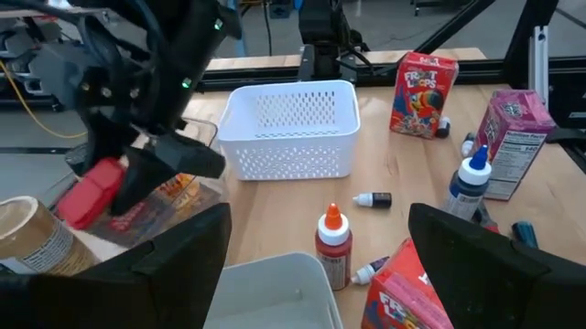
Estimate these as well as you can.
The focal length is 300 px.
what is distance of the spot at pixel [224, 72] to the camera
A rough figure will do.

71cm

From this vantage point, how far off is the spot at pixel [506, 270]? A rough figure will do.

6cm

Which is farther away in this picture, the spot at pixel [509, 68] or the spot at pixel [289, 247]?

the spot at pixel [509, 68]

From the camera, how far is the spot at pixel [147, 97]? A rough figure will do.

25cm

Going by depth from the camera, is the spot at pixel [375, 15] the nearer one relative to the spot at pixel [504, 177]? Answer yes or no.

no

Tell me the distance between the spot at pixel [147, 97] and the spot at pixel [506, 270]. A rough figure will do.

26cm

